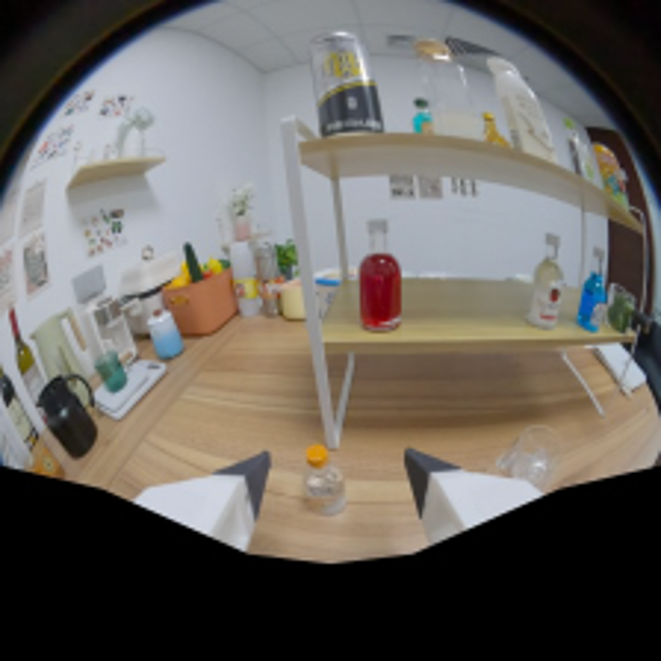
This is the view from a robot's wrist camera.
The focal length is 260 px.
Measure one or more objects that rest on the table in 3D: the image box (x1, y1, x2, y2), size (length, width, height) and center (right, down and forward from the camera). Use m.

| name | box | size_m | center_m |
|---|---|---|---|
| small glass bottle | [304, 446, 345, 516] | [0.035, 0.024, 0.099] | [-0.004, 0.147, 0.203] |

